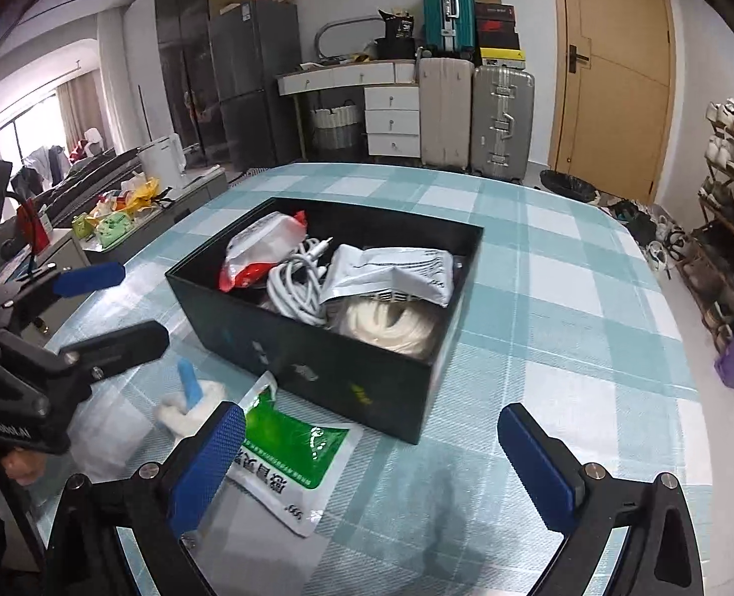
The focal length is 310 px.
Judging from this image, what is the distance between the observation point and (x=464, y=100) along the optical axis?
140.8 cm

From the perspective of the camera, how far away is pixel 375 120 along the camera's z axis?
67.19 inches

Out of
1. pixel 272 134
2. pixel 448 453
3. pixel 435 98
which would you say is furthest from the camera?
pixel 272 134

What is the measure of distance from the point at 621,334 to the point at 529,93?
1.646 metres

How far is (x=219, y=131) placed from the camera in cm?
225.3

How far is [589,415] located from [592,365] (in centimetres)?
4.6

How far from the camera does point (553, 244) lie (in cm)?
31.1

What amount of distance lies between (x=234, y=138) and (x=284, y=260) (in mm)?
2517

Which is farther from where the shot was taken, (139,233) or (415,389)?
(139,233)

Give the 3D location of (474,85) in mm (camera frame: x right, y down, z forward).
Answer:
(581, -1191, 1325)

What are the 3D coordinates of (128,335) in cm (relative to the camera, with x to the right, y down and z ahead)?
(-10.2, 1.4, 10.2)

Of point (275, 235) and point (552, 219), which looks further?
point (552, 219)

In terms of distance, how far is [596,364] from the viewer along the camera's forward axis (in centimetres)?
18.2

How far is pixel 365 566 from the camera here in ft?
0.342

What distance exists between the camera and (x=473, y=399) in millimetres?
174

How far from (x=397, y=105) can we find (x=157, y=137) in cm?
254.3

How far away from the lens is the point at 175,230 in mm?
410

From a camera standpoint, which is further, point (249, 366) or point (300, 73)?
point (300, 73)

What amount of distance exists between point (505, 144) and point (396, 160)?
0.710 m

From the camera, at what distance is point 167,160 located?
0.879 meters

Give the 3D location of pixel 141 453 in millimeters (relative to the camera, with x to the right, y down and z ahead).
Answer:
(-156, 102, 148)

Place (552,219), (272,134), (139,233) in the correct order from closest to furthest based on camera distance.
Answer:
(552,219) → (139,233) → (272,134)

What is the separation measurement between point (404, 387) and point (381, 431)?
54mm
